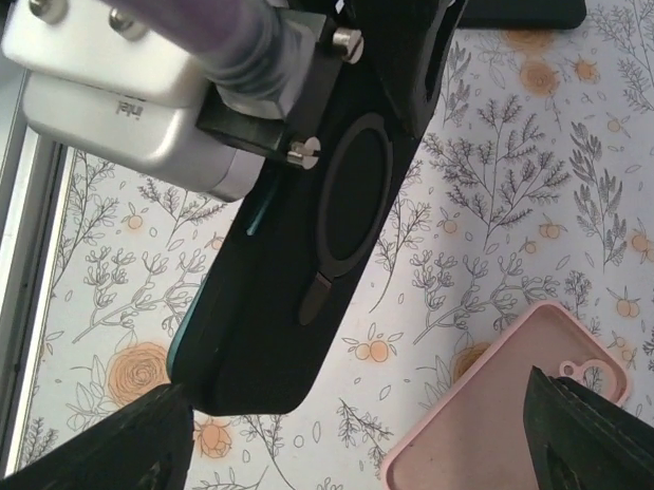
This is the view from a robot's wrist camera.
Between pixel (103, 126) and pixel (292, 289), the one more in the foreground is pixel (103, 126).
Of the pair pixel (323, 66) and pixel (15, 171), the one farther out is pixel (15, 171).
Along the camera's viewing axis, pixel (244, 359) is 122 mm out.
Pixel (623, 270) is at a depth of 285 mm.
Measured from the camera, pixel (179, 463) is 93 mm away.
